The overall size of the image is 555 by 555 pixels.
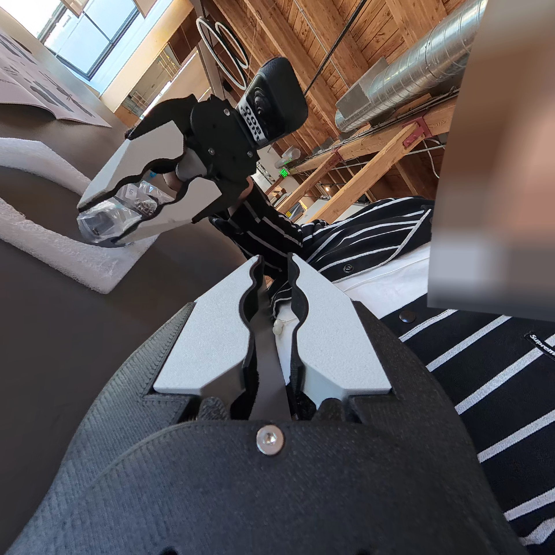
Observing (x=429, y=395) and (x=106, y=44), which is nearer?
(x=429, y=395)

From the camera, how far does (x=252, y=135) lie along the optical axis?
0.229m

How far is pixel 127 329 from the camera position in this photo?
0.146m

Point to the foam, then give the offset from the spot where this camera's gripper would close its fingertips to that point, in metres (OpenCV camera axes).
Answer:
[59,255], offset (-0.131, 0.001, -0.012)

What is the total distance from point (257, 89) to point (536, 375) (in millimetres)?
290

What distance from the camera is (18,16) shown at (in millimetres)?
3125

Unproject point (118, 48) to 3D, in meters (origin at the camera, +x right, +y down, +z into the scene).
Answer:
(-3.110, -4.463, 4.542)

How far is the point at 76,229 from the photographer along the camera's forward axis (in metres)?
0.174

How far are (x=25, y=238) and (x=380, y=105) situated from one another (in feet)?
10.350

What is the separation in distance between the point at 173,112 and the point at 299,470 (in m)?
0.248

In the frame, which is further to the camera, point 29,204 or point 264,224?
point 264,224

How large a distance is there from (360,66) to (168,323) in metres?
4.317

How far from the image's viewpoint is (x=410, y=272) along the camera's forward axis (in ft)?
0.884

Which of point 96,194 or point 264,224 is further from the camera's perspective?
point 264,224

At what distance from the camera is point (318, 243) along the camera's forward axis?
39.9 centimetres

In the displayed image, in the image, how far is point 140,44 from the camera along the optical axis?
4.508 metres

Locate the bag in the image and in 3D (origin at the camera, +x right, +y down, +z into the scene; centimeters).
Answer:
(90, 225), at (-13.8, -3.8, 17.1)

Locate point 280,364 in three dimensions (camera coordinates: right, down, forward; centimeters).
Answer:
(0.3, 10.5, 28.0)

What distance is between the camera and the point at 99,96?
4.729 m

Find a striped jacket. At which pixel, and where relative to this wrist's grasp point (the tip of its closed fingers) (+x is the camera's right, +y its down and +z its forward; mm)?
[450,375], offset (145, 96, 41)
